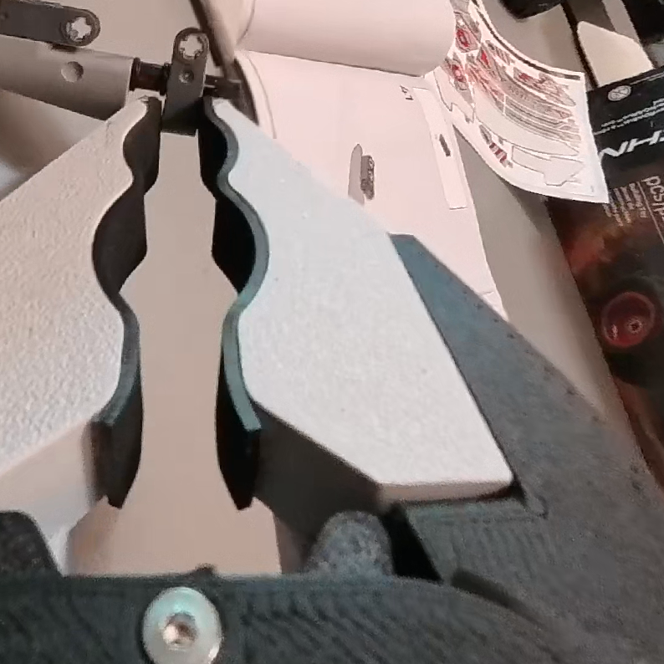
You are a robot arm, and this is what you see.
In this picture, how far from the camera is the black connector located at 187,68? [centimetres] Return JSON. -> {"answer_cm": 13}
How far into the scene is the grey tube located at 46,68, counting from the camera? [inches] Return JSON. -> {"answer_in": 5}
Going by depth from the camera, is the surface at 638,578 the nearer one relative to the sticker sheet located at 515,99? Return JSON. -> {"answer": true}
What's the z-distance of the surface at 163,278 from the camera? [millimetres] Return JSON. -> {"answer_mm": 172}
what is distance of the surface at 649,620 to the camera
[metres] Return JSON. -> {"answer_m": 0.07}
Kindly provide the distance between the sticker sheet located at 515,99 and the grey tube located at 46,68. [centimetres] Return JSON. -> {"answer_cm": 31}
